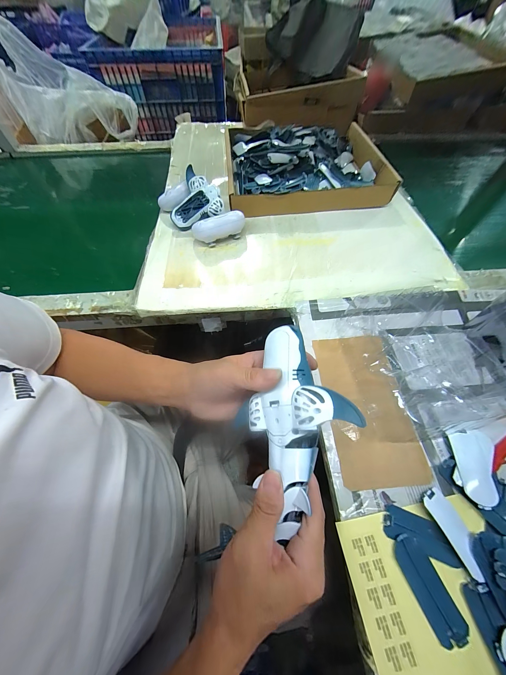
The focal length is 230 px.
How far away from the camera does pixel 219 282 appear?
44.7 cm

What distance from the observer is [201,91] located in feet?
3.966

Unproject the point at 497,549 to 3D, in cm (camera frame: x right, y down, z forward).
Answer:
(25.4, 22.0, 24.4)

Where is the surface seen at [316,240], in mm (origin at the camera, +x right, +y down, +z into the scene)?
(138, -210, 509)

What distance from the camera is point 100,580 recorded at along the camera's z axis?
17.9 centimetres

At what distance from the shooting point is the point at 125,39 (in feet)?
4.244

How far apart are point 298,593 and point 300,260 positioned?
46.2 cm

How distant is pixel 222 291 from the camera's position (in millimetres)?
431

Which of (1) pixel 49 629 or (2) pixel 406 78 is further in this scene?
(2) pixel 406 78

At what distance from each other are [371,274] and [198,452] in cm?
46.8

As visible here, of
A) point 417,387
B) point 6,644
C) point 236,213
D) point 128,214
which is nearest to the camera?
point 6,644

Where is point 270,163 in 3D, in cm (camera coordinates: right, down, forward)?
(4.3, -42.9, 57.8)

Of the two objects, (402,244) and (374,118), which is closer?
(402,244)

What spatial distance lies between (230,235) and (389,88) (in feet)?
2.742

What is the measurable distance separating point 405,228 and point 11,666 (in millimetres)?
731

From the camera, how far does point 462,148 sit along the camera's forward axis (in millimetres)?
739

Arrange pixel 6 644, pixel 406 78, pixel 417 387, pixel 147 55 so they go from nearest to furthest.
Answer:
pixel 6 644, pixel 417 387, pixel 406 78, pixel 147 55

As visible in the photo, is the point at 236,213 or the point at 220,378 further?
the point at 236,213

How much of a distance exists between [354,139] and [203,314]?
0.685 m

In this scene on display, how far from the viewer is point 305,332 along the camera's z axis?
392 mm

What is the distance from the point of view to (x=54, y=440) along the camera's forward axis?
18.2 centimetres

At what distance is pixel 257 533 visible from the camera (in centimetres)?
19.8

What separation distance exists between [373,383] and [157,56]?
1738 millimetres
